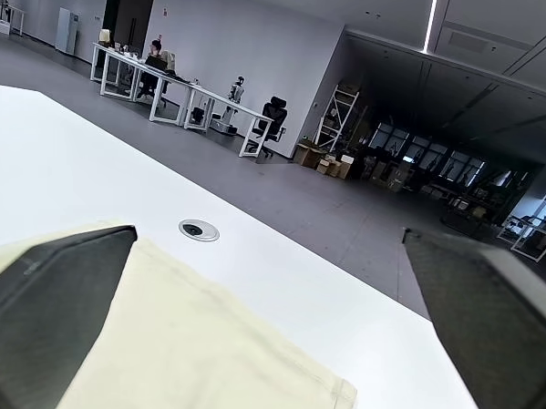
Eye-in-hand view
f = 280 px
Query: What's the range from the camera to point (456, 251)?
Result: 6.9 cm
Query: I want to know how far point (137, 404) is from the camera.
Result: 16.9 cm
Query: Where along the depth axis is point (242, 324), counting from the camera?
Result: 26.2 cm
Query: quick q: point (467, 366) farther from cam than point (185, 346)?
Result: no
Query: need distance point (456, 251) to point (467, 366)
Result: 2.7 cm
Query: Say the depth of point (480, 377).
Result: 6.0 cm
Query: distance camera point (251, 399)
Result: 20.1 cm
